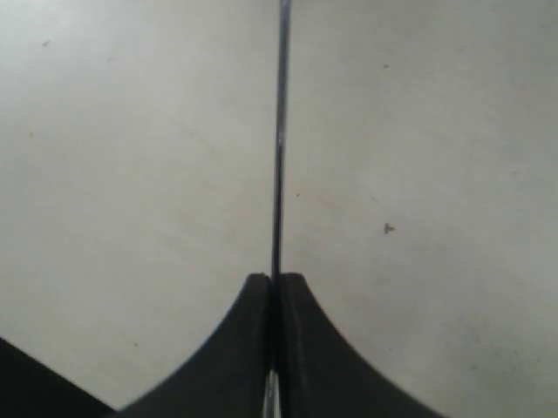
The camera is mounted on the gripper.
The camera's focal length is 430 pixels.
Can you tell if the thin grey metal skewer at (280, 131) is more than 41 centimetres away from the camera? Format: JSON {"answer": false}
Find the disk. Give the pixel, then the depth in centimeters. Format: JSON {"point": null, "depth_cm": null}
